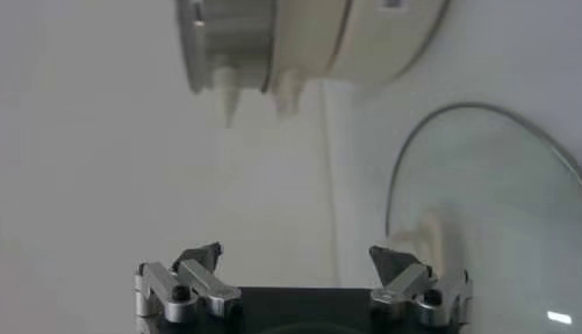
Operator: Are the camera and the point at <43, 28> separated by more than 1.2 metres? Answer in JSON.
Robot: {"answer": false}
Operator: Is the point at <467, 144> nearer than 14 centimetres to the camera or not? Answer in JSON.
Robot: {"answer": false}
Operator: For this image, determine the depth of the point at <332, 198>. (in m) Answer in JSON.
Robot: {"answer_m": 0.674}
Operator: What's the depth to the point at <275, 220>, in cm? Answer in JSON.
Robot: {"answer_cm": 67.7}
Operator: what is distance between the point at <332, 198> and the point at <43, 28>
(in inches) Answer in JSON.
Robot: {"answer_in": 23.2}
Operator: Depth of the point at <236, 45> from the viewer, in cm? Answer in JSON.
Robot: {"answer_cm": 29.7}
